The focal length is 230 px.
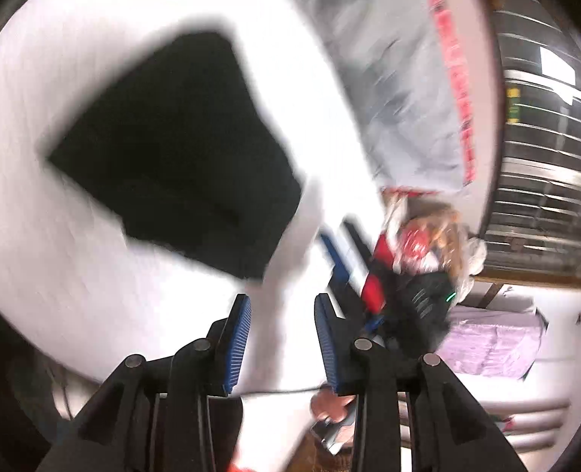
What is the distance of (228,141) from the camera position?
0.20 meters

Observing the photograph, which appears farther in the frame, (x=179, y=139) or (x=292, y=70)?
(x=292, y=70)

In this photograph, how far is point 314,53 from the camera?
0.32 meters

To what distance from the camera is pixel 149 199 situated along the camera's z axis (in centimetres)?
14.7

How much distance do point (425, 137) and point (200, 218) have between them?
0.46 metres

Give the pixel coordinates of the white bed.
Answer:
[66, 275]

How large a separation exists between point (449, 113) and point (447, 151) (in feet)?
0.30

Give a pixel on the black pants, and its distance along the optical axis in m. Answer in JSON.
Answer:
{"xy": [172, 150], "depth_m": 0.154}

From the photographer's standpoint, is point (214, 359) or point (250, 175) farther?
point (250, 175)

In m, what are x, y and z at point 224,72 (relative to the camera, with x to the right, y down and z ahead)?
(-0.061, -0.156, 0.175)

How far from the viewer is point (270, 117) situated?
24.0 centimetres

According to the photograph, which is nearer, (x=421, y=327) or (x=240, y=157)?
(x=421, y=327)

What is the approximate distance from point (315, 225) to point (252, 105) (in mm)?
193

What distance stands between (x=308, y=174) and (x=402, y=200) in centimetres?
76.7

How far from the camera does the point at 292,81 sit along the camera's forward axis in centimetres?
26.8

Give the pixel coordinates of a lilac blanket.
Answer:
(494, 344)

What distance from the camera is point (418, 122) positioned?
1.254ft

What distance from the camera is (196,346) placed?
0.07 meters

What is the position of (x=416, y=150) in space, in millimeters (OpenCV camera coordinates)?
(276, -186, 433)

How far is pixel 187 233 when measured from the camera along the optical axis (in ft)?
0.58
